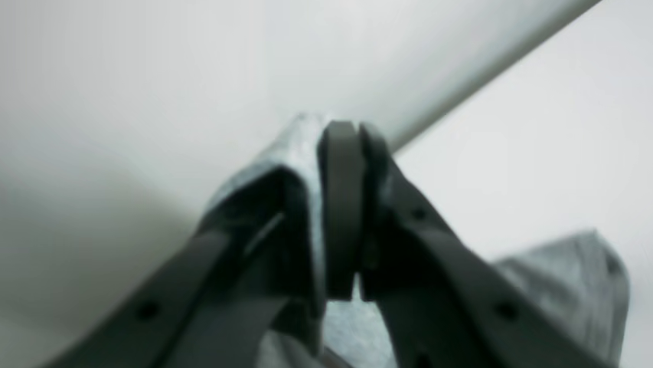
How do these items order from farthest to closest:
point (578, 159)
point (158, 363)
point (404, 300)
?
point (578, 159) > point (404, 300) > point (158, 363)

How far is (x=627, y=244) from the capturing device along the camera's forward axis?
46.5 centimetres

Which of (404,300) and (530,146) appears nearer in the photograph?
(404,300)

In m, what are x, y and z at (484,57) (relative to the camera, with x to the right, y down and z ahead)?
(0.264, -0.211, 0.682)

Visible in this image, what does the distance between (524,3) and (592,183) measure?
0.310m

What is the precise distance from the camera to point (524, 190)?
554 mm

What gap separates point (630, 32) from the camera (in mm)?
572

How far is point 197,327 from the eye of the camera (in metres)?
0.066

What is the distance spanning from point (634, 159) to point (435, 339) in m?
0.556

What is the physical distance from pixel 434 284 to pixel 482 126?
61.1 centimetres

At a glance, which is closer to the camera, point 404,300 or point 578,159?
point 404,300

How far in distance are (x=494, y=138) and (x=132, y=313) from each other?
0.623 meters

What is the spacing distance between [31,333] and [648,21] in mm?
1124

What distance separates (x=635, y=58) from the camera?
55.1 centimetres

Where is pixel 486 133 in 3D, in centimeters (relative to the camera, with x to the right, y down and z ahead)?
(24.3, -7.8, 62.6)

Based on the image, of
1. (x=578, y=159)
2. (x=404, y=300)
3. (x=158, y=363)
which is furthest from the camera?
(x=578, y=159)

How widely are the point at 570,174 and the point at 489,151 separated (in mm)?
113

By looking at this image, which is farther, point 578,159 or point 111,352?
point 578,159

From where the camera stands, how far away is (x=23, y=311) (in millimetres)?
745

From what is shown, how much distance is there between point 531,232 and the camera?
1.722 feet

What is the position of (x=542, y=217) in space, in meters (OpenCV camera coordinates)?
(0.275, 0.042, 0.526)

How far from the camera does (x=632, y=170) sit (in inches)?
19.46

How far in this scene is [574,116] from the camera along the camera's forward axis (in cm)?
56.3
